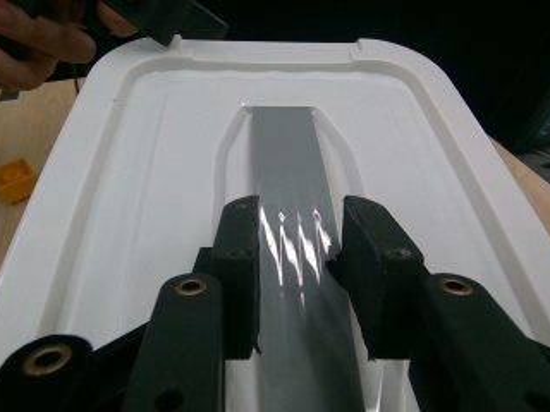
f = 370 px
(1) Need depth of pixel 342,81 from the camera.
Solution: Around 18.6 cm.
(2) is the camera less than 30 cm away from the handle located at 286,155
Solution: Yes.
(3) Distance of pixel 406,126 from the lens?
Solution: Around 16.9 cm.
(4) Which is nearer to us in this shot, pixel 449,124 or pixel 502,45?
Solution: Pixel 449,124.
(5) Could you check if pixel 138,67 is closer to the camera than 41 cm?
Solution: Yes.
